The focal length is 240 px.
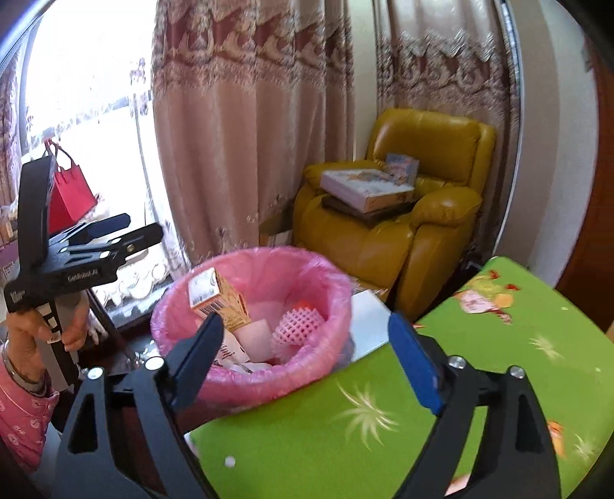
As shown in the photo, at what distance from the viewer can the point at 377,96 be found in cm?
146.4

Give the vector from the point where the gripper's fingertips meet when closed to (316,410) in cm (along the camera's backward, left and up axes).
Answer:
(-6.6, -0.8, -11.7)

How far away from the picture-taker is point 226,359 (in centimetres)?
29.1

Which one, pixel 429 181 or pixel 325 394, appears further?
pixel 429 181

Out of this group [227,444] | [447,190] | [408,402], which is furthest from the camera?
[447,190]

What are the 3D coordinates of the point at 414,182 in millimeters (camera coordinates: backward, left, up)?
(-1190, -603, 393)

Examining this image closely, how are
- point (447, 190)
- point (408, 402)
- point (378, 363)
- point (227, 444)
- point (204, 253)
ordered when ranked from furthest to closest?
point (204, 253) > point (447, 190) > point (378, 363) > point (408, 402) > point (227, 444)

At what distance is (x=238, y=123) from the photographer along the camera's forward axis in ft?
3.189

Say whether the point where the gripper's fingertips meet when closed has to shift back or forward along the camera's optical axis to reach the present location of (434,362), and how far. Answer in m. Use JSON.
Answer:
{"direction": "back", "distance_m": 0.057}

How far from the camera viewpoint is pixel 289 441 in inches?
6.55

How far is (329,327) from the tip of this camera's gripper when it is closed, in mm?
111

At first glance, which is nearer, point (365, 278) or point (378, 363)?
point (378, 363)

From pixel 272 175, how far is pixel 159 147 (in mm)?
656

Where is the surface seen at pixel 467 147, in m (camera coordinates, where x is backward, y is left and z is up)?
(-0.997, -0.893, 0.586)

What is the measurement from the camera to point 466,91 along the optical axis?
102.1 centimetres

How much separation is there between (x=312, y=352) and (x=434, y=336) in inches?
6.34

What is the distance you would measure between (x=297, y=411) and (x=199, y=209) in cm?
103.1

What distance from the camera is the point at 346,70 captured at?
114.1cm

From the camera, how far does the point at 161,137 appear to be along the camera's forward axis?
2.453 feet

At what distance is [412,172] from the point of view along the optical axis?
114.3 cm

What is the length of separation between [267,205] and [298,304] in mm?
1061

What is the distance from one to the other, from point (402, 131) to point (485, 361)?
143.7 centimetres

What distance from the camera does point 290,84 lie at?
1039 millimetres

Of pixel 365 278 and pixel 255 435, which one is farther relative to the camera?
pixel 365 278

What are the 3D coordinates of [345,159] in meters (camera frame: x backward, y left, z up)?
(-1.484, -0.261, 0.623)

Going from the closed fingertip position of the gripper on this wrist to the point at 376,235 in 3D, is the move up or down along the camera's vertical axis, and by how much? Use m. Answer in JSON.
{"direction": "up", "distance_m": 0.105}

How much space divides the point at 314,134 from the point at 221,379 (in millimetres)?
1436
